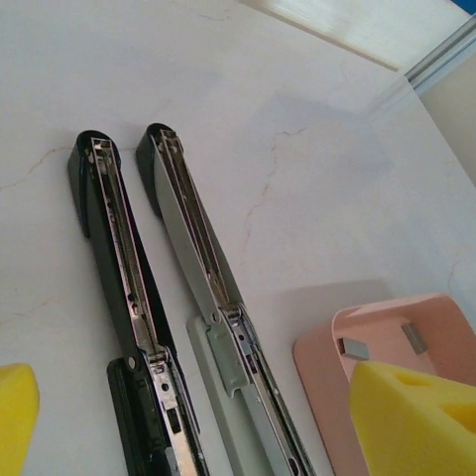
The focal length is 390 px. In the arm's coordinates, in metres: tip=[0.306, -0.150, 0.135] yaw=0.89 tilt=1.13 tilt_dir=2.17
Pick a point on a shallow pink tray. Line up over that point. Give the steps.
Shallow pink tray: at (456, 356)
Where the gripper would land: (60, 440)
Offset right in the picture ≈ 0.323 m
Offset up in the picture ≈ 0.079 m
Picture right, in the arm's axes = (cos(yaw), sin(yaw)) = (cos(0.89), sin(0.89)) = (0.629, 0.777)
Picture up, in the arm's axes = (-sin(yaw), cos(yaw)) = (-0.777, 0.629)
Move = offset right * picture right + offset up * picture up = 0.323 * (0.629, 0.777) + 0.079 * (-0.777, 0.629) = (0.142, 0.301) m
Target = tip + move = (0.306, -0.150) + (0.142, 0.301) = (0.448, 0.151) m
Length of the move = sqrt(0.142^2 + 0.301^2) = 0.333 m
Lined up to begin with (within 0.02 m)? 0.333 >= 0.02, so no
